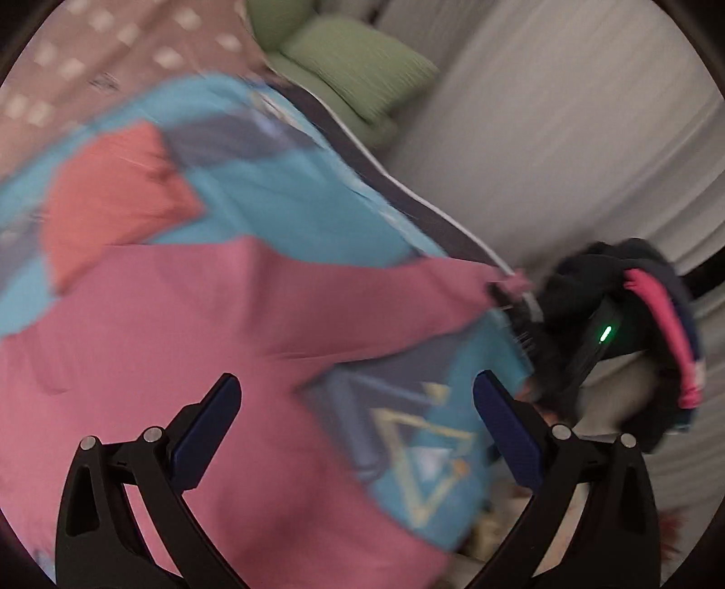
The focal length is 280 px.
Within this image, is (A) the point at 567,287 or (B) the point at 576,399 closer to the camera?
(B) the point at 576,399

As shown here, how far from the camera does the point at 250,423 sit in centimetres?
19.8

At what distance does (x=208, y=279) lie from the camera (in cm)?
23.8

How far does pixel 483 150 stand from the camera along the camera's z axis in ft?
2.751

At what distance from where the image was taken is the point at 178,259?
232mm

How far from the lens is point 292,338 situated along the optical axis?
0.251 metres

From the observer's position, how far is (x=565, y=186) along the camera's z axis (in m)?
0.696

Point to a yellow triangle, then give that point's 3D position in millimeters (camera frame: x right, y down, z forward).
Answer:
[426, 461], at (69, 170, 245)

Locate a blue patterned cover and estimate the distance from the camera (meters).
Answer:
(281,209), 0.341 meters

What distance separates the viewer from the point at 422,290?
1.298 ft

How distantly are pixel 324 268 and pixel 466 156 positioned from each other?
876 millimetres

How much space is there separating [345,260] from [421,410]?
0.660 ft

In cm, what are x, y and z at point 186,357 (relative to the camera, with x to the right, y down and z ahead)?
(-14.3, 5.1, 19.8)

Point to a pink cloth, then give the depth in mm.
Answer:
(181, 326), 206 mm

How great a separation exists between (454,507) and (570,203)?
95.3cm

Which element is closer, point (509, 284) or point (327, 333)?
point (327, 333)

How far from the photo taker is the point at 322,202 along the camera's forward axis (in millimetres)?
394

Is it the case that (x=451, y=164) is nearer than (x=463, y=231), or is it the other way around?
(x=463, y=231)

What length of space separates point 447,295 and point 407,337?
128 mm

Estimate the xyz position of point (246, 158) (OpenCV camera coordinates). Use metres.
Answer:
(-0.168, -0.206, 0.361)
